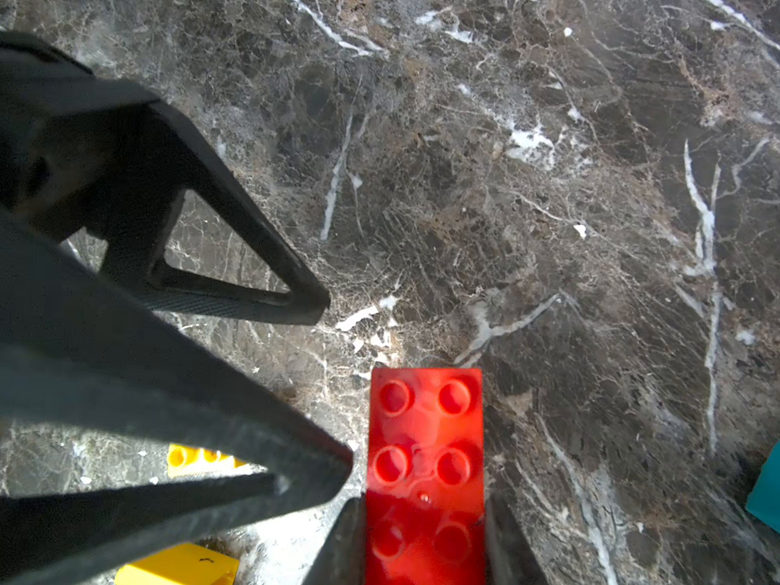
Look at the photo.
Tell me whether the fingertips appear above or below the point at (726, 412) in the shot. The fingertips appear below the point at (726, 412) in the shot.
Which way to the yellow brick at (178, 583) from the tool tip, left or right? Measured against the claw, the yellow brick at (178, 583) lies left.
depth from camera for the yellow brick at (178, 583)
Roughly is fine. The distance from the camera to the yellow brick at (178, 583) comes out to 15 cm.
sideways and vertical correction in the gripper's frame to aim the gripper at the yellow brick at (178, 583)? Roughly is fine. The sideways and vertical offset from the gripper's axis to the yellow brick at (178, 583) is 11 cm to the left and 8 cm down.
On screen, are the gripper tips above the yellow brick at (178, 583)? Yes.
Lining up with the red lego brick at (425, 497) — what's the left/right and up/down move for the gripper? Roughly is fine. Aiming the tool tip at the red lego brick at (425, 497) without moving forward requires 0 cm to the right and 1 cm up.
